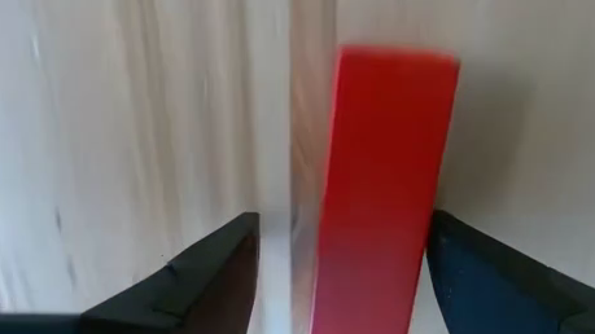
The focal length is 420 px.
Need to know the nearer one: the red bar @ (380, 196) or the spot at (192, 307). The closer one is the spot at (192, 307).
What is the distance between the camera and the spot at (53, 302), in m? It's about 0.127 m away.
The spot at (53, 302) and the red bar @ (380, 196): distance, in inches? approx 4.1 in
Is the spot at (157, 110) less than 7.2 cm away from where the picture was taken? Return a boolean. False
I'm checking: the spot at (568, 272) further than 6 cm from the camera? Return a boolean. True
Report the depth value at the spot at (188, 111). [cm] Approximately 10.3 cm.
